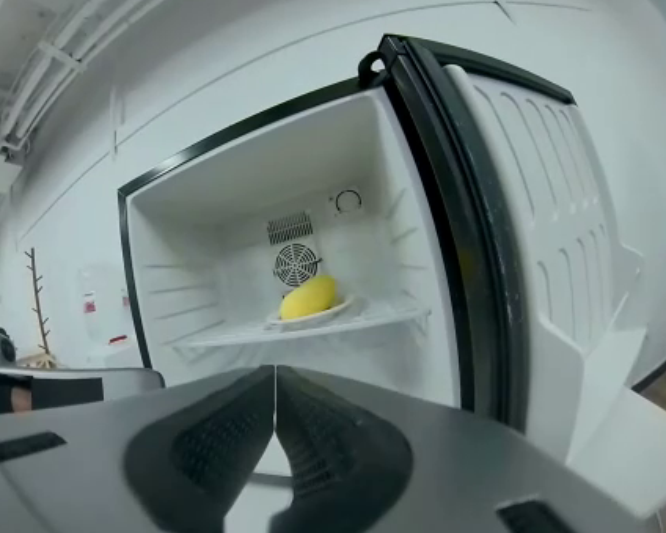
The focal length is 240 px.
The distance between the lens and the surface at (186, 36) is 94.5 cm.
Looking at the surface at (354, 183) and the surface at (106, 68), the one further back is the surface at (106, 68).
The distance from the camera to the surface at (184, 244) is 37.1 cm.
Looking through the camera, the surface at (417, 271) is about 28.1 cm away.
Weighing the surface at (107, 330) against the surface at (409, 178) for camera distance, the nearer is the surface at (409, 178).
